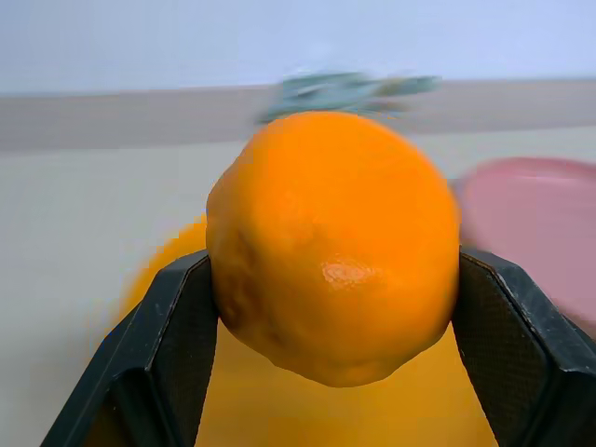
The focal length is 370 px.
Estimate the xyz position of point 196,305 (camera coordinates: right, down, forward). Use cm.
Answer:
(-2.2, 1.7, 7.9)

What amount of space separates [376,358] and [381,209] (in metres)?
0.03

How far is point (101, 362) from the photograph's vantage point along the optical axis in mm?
61

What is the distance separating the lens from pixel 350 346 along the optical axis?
2.79 inches

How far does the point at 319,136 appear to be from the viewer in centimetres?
8.5

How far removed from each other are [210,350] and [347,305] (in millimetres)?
37

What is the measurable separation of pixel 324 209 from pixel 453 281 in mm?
35

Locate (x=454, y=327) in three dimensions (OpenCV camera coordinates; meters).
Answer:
(0.038, 0.025, 0.089)

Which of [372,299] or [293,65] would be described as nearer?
[372,299]

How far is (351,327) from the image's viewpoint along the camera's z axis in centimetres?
7.0

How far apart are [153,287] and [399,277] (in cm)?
4.9

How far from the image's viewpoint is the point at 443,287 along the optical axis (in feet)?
0.26

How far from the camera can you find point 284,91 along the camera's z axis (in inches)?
19.92

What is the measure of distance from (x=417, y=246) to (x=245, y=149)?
45mm

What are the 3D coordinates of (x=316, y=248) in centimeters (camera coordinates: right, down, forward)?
(0.3, 0.4, 7.0)

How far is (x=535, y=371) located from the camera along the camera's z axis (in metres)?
0.06

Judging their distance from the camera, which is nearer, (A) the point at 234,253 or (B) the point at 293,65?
(A) the point at 234,253

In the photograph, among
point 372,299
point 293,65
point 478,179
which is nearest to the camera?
point 372,299

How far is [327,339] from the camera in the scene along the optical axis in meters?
0.07

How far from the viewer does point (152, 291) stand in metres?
0.07

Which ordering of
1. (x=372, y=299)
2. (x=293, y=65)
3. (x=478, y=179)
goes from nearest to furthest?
1. (x=372, y=299)
2. (x=478, y=179)
3. (x=293, y=65)
